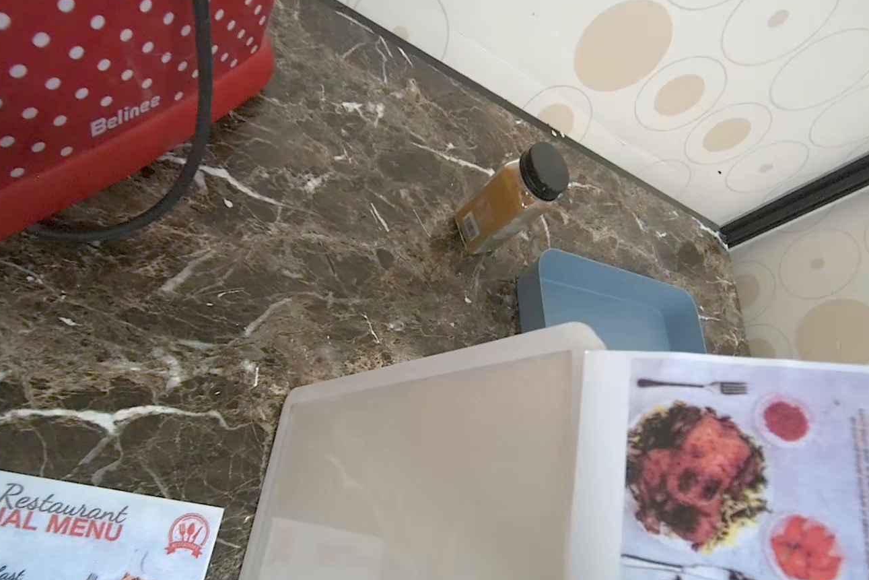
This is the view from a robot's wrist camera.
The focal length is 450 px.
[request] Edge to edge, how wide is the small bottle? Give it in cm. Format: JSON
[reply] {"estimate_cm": 4.6}
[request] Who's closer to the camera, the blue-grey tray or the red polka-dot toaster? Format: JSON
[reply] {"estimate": "red polka-dot toaster"}
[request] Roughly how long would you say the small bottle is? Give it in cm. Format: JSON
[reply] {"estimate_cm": 10.8}
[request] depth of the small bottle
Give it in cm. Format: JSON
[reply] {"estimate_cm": 35.5}
